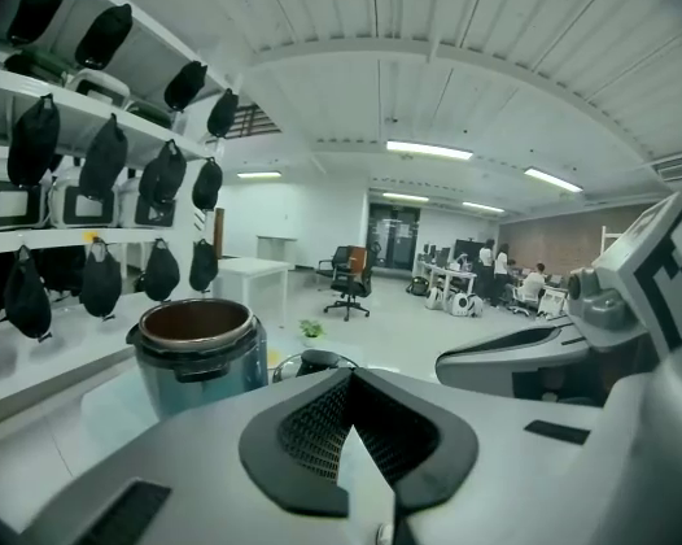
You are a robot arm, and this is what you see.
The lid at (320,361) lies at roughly forty-six centimetres from the camera.
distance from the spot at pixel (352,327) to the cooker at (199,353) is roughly two hundred thirty-one centimetres
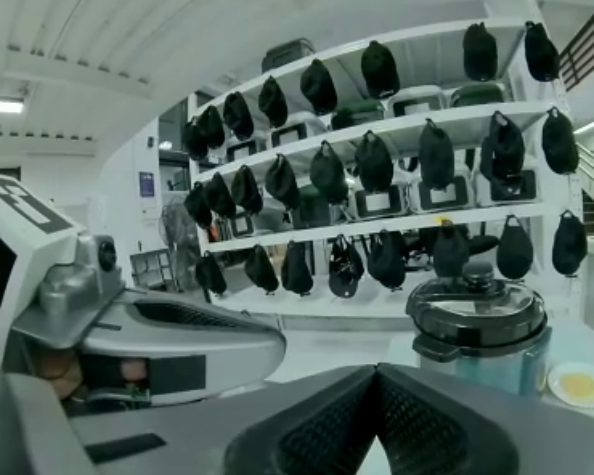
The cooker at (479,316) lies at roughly twenty-eight centimetres from the camera.
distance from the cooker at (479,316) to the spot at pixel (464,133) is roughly one hundred ten centimetres
